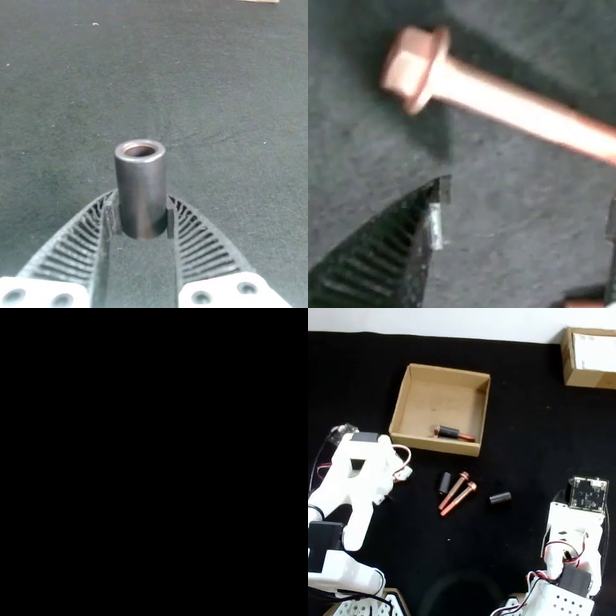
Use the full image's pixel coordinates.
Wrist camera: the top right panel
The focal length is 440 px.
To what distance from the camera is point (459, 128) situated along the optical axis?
135 mm

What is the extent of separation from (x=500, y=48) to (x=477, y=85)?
0.043 ft

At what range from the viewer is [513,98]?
0.396ft

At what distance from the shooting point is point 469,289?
17.2 cm

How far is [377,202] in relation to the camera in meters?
0.153

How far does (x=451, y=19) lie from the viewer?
0.119m

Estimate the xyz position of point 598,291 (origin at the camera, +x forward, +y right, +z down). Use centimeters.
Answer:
(16.8, 5.3, 5.3)

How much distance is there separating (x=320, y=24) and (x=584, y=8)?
7.2 cm

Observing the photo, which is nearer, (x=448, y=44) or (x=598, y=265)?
(x=448, y=44)

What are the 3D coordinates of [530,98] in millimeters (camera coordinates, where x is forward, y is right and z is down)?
(122, 19, -16)

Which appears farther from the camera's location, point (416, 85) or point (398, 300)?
point (416, 85)

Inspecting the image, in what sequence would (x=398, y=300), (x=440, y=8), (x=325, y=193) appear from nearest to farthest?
(x=398, y=300) < (x=440, y=8) < (x=325, y=193)

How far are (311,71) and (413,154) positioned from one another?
3.9 centimetres

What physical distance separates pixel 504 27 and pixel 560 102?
2.8 cm

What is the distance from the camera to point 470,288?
172 mm

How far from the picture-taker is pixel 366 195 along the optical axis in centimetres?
15.2

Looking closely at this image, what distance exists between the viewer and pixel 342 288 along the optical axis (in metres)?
0.090

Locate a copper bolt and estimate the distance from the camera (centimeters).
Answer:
(514,105), 12.1 centimeters
